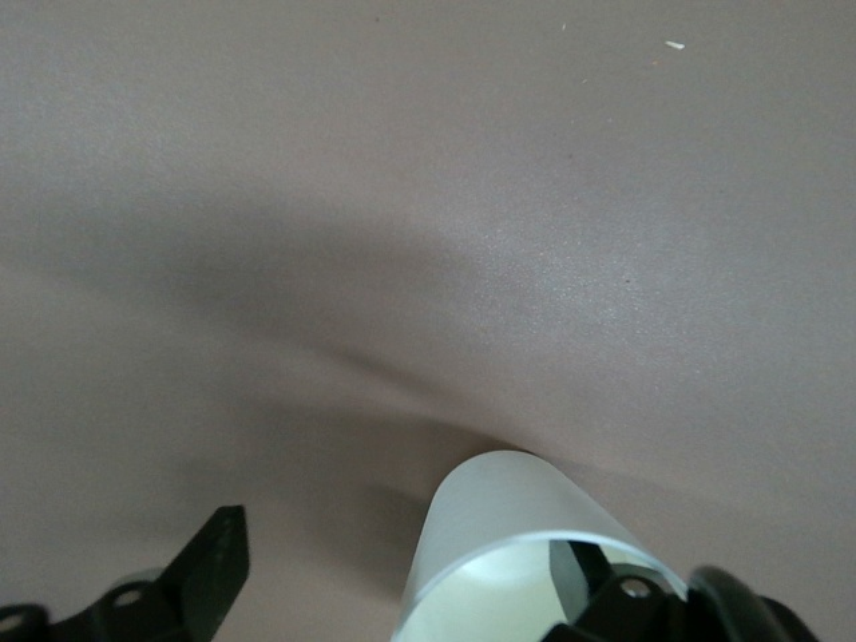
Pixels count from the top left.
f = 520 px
[INFO] hand-frame displacement to the white cup: right: 2.9 centimetres, then down: 4.1 centimetres, then forward: 2.5 centimetres
